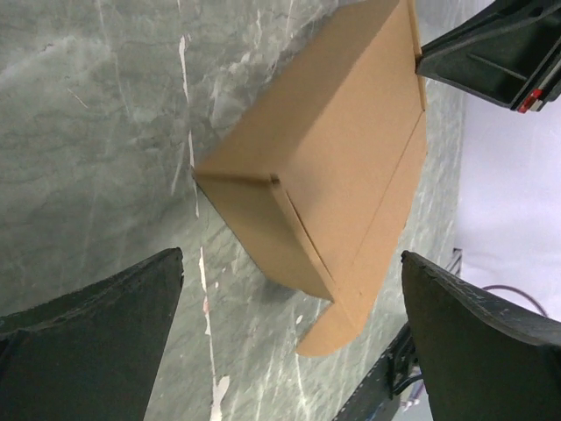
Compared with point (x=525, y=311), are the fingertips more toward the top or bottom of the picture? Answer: Top
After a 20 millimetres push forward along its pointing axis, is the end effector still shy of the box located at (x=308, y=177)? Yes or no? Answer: Yes
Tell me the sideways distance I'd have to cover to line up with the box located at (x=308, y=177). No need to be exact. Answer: Right 7 millimetres
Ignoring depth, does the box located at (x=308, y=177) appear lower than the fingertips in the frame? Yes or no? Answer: No
